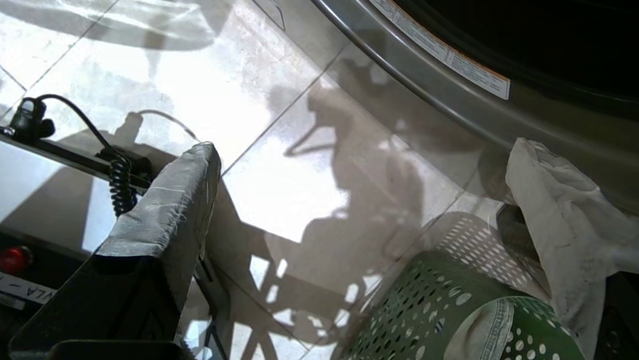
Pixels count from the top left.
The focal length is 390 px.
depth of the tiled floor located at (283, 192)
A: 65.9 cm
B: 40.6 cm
A
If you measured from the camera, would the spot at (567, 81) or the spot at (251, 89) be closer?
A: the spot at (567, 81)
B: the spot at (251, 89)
A
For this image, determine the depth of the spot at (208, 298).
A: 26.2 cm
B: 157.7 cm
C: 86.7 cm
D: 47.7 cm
D
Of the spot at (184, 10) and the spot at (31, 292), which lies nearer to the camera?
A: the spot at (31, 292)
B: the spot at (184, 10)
A
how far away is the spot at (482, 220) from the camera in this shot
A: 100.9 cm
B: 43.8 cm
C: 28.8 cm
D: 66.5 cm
D
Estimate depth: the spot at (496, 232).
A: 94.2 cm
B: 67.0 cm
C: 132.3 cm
B
